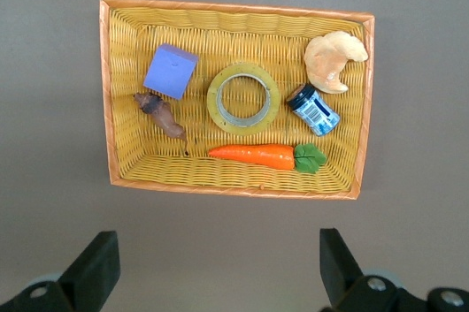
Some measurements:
end effector approach offset of the tray @ (x=232, y=6): 34 cm
Vertical fingertip aim correction toward the tray @ (x=232, y=6) (wrist cam): Up
